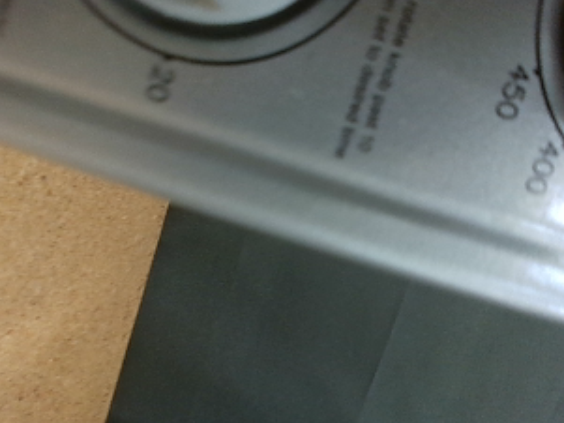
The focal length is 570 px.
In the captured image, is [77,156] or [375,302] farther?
[375,302]

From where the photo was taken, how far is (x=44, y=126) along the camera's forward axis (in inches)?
2.83

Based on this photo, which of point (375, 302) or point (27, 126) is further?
point (375, 302)

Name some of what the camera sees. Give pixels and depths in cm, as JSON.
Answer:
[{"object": "knob", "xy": [205, 6], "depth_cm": 6.8}]

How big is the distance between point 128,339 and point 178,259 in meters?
0.078

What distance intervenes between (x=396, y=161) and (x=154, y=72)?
0.031 metres

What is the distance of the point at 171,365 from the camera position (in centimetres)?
46.4

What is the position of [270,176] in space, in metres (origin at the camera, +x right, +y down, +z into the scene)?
(-0.001, -0.004, 0.070)

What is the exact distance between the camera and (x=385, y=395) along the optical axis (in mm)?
428

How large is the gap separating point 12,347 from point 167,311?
17.2 centimetres

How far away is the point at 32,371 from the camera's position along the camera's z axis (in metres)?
0.323

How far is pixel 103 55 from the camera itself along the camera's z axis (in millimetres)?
70

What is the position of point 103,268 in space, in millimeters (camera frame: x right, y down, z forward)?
(-113, 36, 369)

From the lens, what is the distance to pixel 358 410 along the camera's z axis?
435mm

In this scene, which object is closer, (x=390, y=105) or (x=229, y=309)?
(x=390, y=105)

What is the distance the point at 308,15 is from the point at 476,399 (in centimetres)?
40.4

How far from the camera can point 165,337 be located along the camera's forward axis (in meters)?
0.462

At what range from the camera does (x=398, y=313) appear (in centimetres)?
41.7
